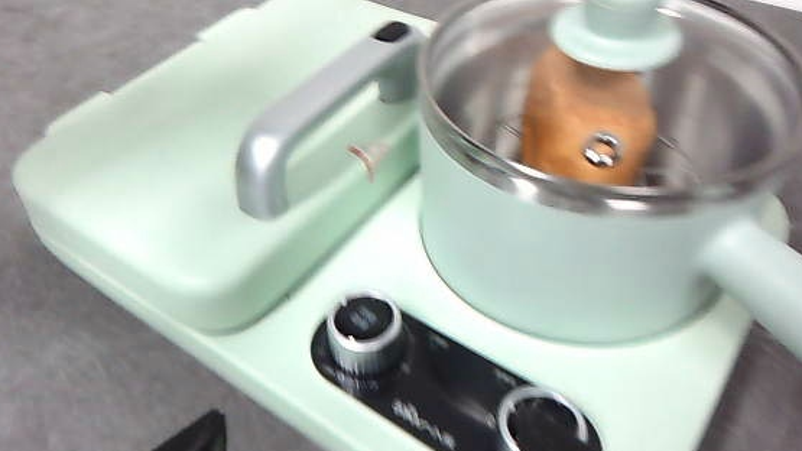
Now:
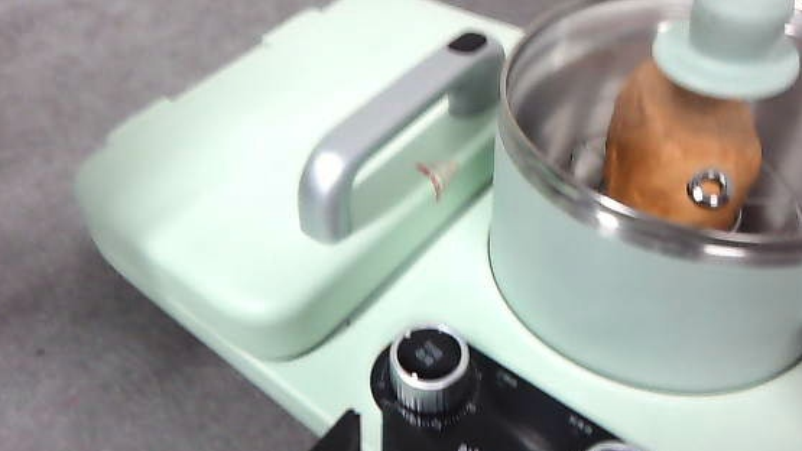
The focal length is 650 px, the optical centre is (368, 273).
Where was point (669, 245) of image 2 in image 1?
[576, 202]
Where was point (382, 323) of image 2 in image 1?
[321, 295]
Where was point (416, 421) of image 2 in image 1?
[355, 384]
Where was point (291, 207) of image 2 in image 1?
[230, 188]
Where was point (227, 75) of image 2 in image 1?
[165, 69]
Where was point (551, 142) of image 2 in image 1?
[472, 123]
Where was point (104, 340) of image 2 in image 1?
[49, 330]
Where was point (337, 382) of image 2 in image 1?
[279, 353]
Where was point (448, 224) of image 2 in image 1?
[382, 204]
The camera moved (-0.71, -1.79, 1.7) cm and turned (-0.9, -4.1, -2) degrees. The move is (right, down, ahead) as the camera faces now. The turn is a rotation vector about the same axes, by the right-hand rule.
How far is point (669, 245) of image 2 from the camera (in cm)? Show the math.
In image 1: (576, 202)
Lens distortion: small
With the camera's turn undone = (576, 202) rotated by (0.9, 4.1, 2) degrees = (632, 198)
Shift in y = 198 - 245 = -47 px
Pixels from centre = 198 - 273 = -75 px
Depth = (focal length * move down - pixels from centre * move ahead) / shift = (650 * (-1.79) - (-75) * 1.7) / (-47) = (-1163.5 - (-127.5)) / (-47) = -1036 / (-47) = 22.0 cm
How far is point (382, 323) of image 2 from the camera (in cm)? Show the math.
In image 1: (321, 295)
Lens distortion: small
With the camera's turn undone = (321, 295) rotated by (0.9, 4.1, 2) degrees = (367, 284)
Shift in y = 284 - 323 = -39 px
Pixels from centre = 284 - 273 = 11 px
Depth = (focal length * move down - pixels from centre * move ahead) / shift = (650 * (-1.79) - 11 * 1.7) / (-39) = (-1163.5 - 18.7) / (-39) = -1182.2 / (-39) = 30.3 cm
